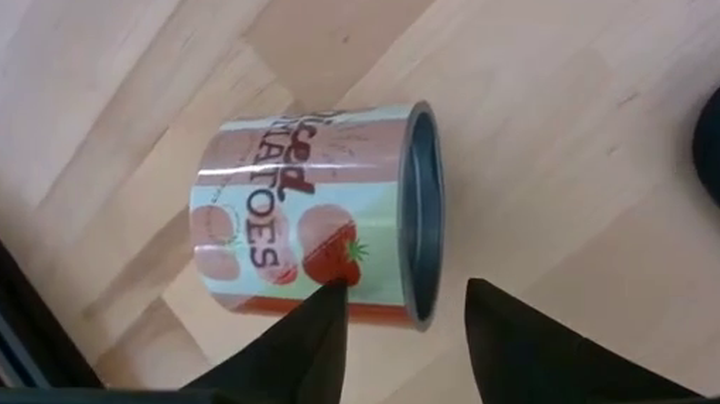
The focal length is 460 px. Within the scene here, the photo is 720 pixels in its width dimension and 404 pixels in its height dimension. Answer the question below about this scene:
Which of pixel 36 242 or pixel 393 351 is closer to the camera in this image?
pixel 393 351

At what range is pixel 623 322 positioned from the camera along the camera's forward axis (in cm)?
14.5

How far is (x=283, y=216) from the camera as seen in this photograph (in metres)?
0.112

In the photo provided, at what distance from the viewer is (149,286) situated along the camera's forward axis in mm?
199

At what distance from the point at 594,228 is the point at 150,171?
173 mm

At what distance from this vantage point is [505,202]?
0.504 feet

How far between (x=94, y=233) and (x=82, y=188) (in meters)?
0.021

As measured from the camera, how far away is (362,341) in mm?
172

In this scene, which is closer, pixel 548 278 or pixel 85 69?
pixel 548 278

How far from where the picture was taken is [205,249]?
121mm

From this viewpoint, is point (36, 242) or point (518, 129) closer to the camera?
point (518, 129)

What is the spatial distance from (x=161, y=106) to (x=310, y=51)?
6.9cm

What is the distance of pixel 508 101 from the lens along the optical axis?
5.97 inches

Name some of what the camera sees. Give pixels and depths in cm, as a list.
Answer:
- tomato can (316,219): 10.9 cm

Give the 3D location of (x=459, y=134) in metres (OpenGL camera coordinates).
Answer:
(0.034, 0.023, -0.157)

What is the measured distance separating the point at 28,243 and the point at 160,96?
0.339 feet

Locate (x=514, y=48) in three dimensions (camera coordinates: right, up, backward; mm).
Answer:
(50, 50, -150)

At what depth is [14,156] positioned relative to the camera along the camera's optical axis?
0.715 ft
